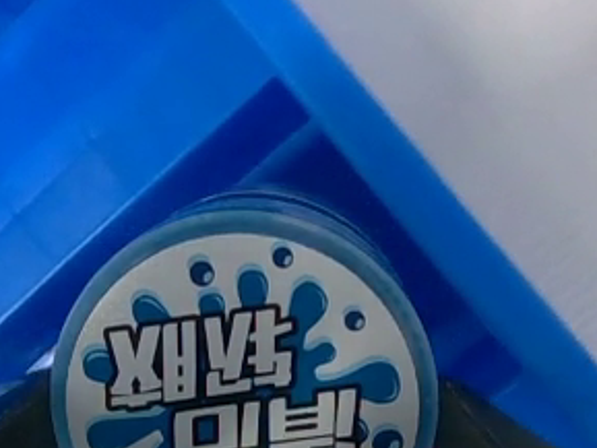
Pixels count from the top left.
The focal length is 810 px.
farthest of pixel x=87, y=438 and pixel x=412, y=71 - Pixel x=412, y=71
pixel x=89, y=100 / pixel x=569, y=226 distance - 142mm
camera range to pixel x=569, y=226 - 223mm
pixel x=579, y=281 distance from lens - 222mm
